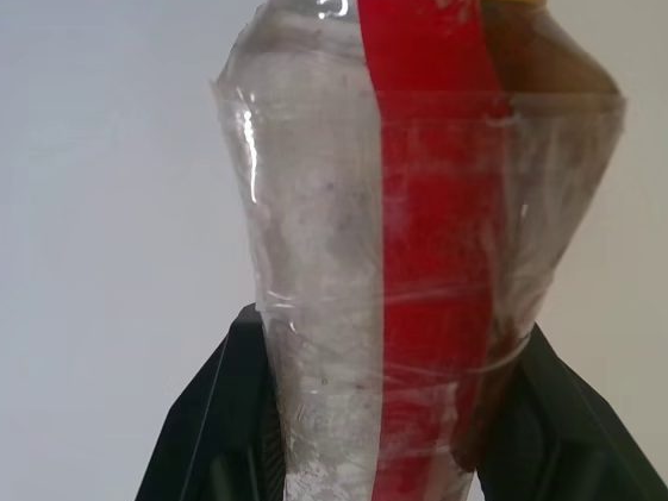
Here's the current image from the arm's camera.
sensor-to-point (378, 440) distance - 69 mm
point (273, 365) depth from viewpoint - 71 mm
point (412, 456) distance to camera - 70 mm
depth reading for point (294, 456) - 75 mm
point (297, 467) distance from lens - 76 mm
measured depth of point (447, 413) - 67 mm
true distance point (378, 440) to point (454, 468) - 15 mm
